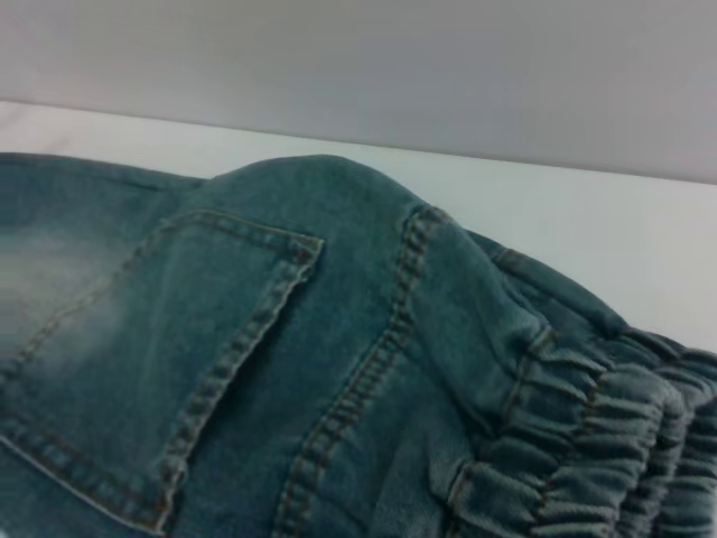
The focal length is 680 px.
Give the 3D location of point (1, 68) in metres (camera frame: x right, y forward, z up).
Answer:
(-0.246, 0.461, 0.136)

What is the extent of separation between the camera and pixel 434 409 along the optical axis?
9.32 inches

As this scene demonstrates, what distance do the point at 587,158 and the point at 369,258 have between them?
0.133m

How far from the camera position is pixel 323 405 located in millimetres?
244

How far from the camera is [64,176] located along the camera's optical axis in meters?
0.384

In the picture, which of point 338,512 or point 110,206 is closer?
point 338,512

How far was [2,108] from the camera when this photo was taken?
1.538 ft

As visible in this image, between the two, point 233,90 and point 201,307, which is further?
point 233,90

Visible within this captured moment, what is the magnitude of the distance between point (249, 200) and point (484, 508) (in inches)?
6.34

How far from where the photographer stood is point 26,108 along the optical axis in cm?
46.3

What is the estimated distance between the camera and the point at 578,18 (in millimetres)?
276

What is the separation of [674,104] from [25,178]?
342 mm

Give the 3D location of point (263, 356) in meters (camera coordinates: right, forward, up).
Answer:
(-0.039, 0.257, -0.033)

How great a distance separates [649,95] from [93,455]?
10.48 inches

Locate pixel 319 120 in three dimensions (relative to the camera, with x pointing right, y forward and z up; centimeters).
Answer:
(-2.6, 37.9, 8.4)

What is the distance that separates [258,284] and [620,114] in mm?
178

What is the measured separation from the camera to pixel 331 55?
33.9cm

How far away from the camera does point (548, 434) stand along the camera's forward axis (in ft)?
0.714

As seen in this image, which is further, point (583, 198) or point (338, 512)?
point (583, 198)

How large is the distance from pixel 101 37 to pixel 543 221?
0.272 meters

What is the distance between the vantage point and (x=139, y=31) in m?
0.377
